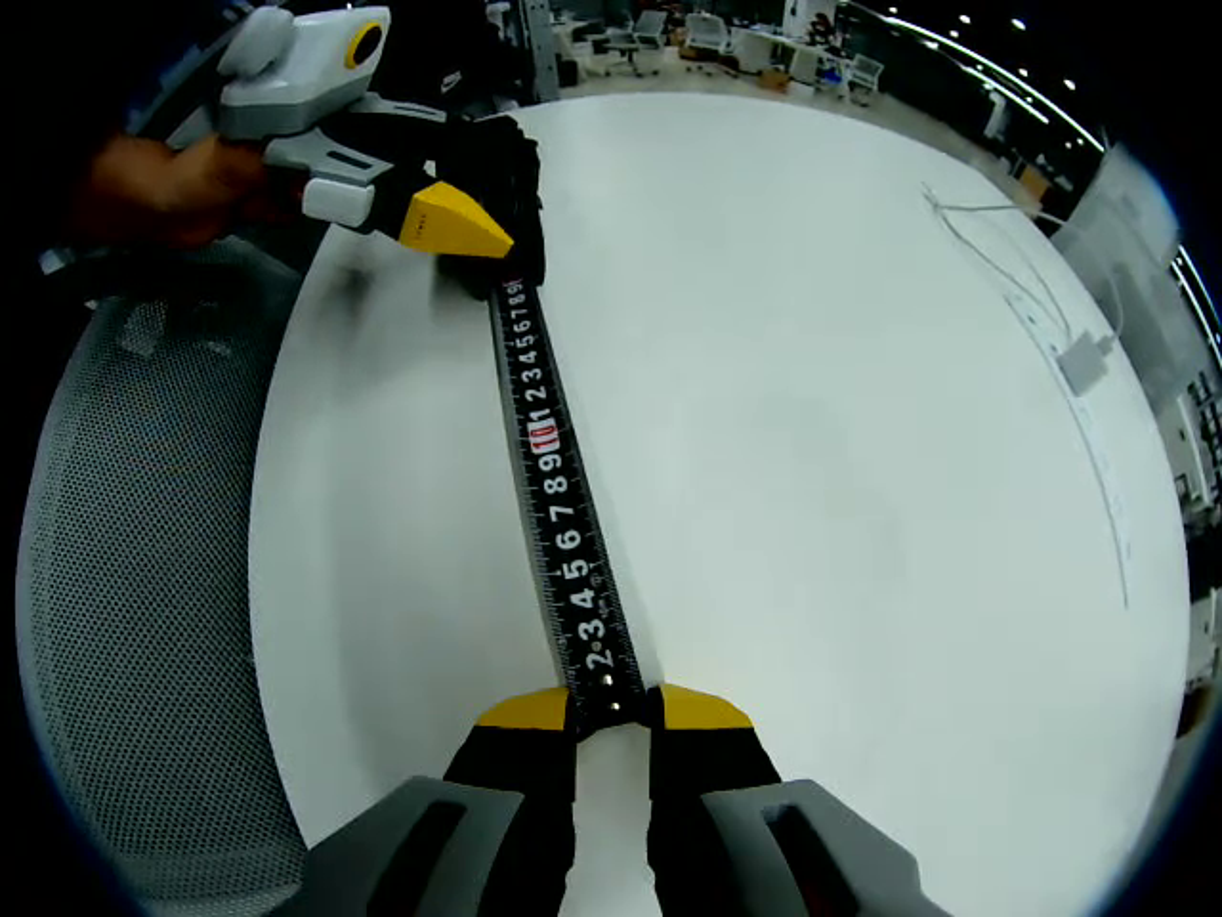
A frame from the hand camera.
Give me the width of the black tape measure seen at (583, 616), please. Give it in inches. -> 1 in
